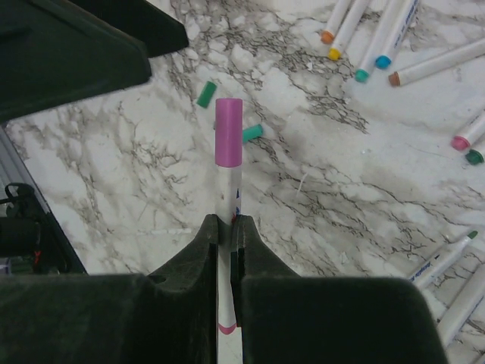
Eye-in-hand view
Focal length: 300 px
Width of the purple cap @ (228,108) greater than 27mm? (yes/no)
No.
How much is the distance from the pink cap @ (460,143) to the purple cap @ (228,108)?
About 205mm.
How long is the purple cap @ (228,108)?
About 30mm.
